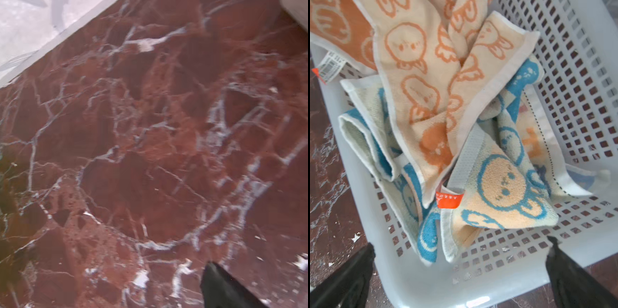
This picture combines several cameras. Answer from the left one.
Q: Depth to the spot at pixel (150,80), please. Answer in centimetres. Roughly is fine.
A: 34 cm
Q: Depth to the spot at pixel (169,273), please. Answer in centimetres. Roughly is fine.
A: 30 cm
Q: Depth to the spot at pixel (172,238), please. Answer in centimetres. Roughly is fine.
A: 30 cm
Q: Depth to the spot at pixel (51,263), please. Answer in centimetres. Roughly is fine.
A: 32 cm
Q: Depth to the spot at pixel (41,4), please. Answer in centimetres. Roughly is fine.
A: 35 cm
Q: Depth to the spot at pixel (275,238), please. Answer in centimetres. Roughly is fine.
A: 29 cm
